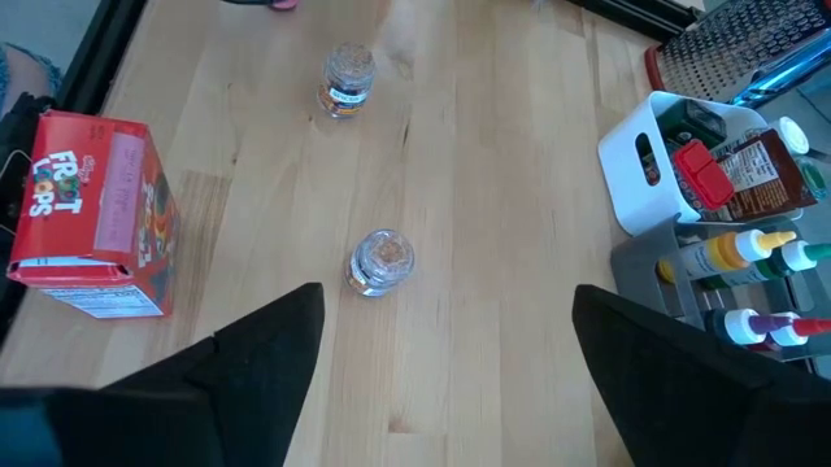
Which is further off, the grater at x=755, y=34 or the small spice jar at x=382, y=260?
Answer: That's the grater.
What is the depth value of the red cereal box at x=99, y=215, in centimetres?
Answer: That's 17.2 centimetres.
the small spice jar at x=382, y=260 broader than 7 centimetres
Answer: no
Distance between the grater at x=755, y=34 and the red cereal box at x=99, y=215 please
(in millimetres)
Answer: Roughly 646 millimetres.
